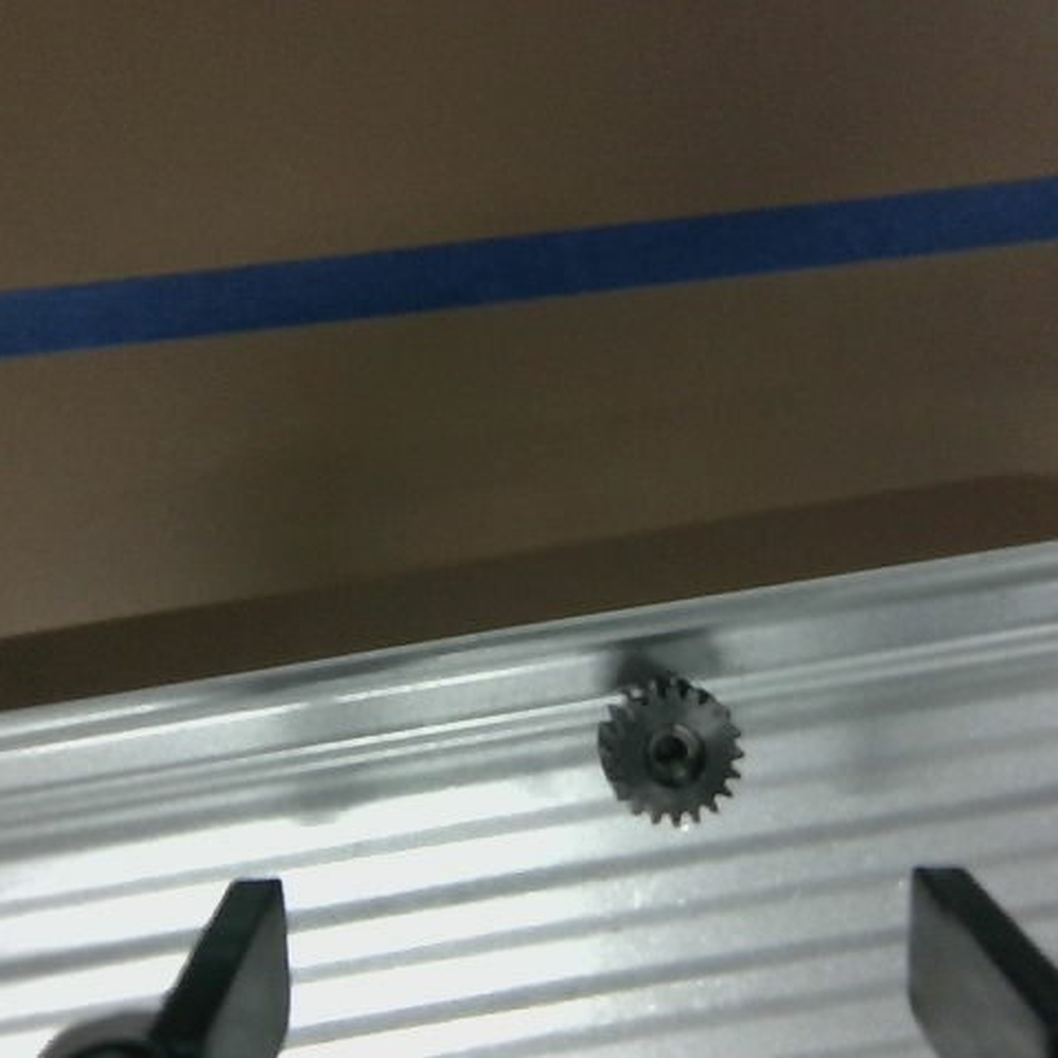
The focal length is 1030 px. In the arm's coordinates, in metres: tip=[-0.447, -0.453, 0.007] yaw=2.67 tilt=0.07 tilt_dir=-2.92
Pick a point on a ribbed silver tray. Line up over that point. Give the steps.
Ribbed silver tray: at (992, 715)
Spot straight below the gripper: (584, 875)
Offset right in the image ≈ 0.067 m
Offset up in the image ≈ 0.024 m
Image right, in the arm's axes = (cos(yaw), sin(yaw)) = (cos(2.67), sin(2.67)) = (-0.891, 0.454)
Image up, in the arm's axes = (-sin(yaw), cos(yaw)) = (-0.454, -0.891)
Move = offset right × image right + offset up × image up = 0.067 × (-0.891, 0.454) + 0.024 × (-0.454, -0.891) = (-0.071, 0.009) m
Goal = tip + move = (-0.447, -0.453) + (-0.071, 0.009) = (-0.518, -0.444) m
Distance to move = √((-0.071)² + 0.009²) = 0.072 m
Lined up to begin with (within 0.02 m)? 0.072 ≥ 0.02, so no
